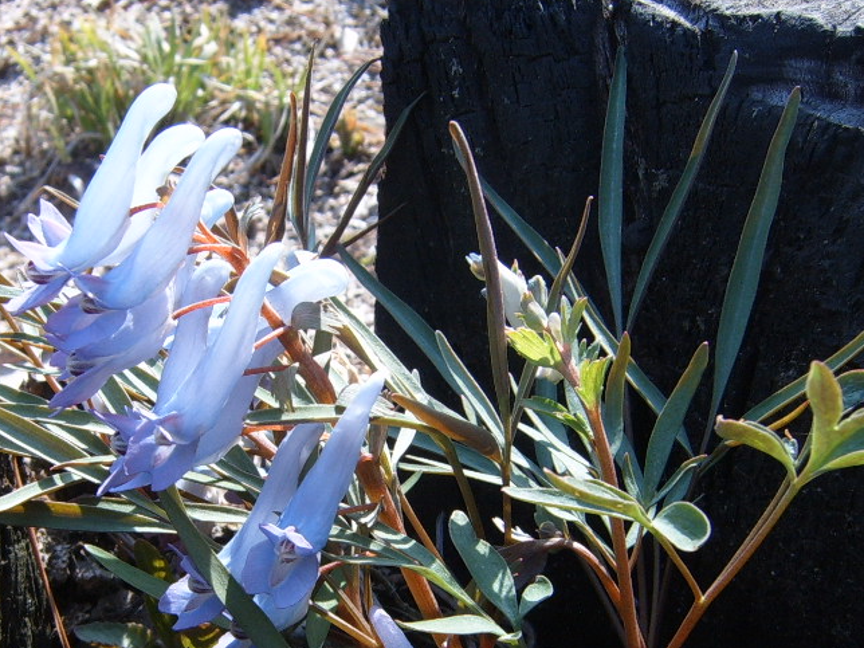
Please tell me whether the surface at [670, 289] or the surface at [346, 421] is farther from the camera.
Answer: surface at [670, 289]
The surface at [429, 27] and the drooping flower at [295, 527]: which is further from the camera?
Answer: surface at [429, 27]
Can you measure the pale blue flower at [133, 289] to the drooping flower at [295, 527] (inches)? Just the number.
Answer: 1.0
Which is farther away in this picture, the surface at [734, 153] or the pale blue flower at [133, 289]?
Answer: surface at [734, 153]
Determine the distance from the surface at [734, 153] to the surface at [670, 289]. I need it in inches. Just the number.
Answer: 0.8
